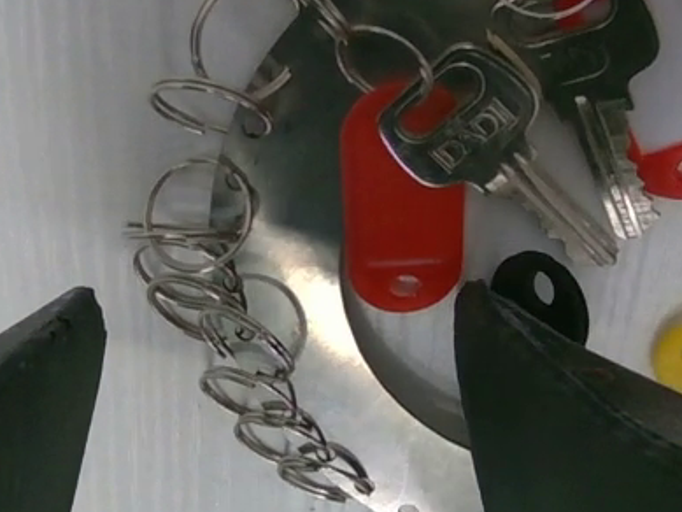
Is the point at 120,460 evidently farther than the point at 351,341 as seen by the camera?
Yes

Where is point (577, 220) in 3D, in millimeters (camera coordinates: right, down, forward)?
(43, -7, 141)

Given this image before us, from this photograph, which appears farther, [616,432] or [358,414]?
[358,414]

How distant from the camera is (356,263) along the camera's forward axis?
0.489ft

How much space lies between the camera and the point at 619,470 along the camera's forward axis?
0.080 metres

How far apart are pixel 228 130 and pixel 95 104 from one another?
2.9 cm

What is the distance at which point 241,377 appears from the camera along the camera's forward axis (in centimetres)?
17.1

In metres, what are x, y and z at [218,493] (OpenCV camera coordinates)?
(-0.032, 0.060, 0.194)

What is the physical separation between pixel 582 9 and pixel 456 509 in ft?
0.373

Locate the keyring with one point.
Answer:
(319, 156)

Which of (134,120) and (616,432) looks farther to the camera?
(134,120)

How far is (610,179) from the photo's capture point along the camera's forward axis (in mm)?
136

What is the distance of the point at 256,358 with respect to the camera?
16.9cm

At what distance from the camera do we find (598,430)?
0.084 metres

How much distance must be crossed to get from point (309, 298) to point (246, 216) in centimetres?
2.3

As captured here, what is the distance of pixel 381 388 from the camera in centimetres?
16.4

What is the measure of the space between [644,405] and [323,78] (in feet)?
0.248

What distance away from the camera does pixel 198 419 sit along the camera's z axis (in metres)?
0.183
